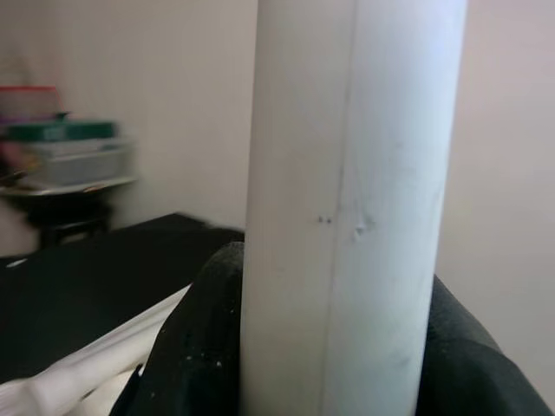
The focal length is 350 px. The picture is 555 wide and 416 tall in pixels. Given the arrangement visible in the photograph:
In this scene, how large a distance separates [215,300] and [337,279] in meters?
0.023

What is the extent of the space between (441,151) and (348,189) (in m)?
0.019

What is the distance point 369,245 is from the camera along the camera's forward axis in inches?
2.40

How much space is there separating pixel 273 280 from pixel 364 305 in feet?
0.052

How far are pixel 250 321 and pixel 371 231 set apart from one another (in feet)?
0.086

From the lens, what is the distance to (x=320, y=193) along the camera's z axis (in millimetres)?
62

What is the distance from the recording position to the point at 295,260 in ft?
0.203

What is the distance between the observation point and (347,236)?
0.200ft

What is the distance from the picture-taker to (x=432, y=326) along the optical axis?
66 millimetres

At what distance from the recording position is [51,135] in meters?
0.878

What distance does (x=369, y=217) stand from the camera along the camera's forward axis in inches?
2.40

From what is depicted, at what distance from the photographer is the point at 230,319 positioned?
0.064m

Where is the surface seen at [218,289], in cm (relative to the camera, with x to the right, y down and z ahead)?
(-1.2, 1.6, 6.8)

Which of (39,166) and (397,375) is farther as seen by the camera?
(39,166)

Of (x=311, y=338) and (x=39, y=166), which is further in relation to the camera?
(x=39, y=166)

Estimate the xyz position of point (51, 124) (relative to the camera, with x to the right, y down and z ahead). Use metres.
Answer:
(-0.574, -0.211, 0.885)

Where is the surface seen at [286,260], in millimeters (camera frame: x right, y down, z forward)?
(1, 9, 62)

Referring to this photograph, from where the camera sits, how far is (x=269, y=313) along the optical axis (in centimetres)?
6.0

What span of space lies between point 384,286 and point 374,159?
0.022 m
